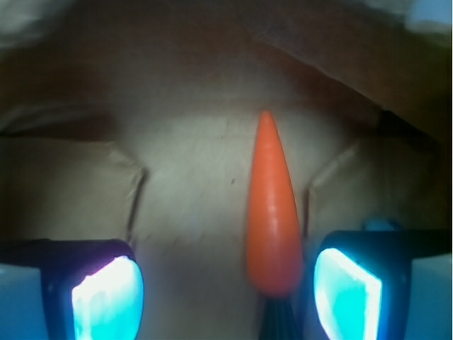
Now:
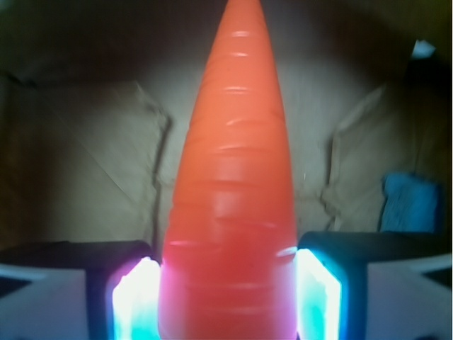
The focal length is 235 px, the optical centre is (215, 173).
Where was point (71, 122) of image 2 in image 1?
[42, 176]
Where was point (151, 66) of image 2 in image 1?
[125, 119]
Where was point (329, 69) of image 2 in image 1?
[303, 121]
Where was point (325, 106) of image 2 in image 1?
[300, 158]
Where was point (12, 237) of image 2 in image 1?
out of view
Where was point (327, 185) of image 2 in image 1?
[305, 238]
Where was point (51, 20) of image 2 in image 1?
[17, 80]
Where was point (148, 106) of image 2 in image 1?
[123, 160]
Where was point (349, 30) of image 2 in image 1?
[322, 84]
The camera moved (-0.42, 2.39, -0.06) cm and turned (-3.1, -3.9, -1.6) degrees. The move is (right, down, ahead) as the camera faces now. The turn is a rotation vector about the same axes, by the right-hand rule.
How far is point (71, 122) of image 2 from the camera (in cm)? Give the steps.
Match in image 1: (42, 176)
Lens distortion: too large to triangulate
Depth by eye: about 14.3 cm
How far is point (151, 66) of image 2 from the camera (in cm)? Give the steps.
Match in image 1: (125, 119)
Lens distortion: small
Corrected for the turn = (125, 119) rotated by (3.1, 3.9, 1.6) degrees = (143, 105)
Shift in y = 105 - 66 = 39 px
Pixels from centre = 105 - 173 = -68 px
Depth = (focal length * move down - pixels from centre * move ahead) / shift = (235 * 2.39 - (-68) * (-0.06)) / 39 = (561.65 - 4.08) / 39 = 557.57 / 39 = 14.3 cm
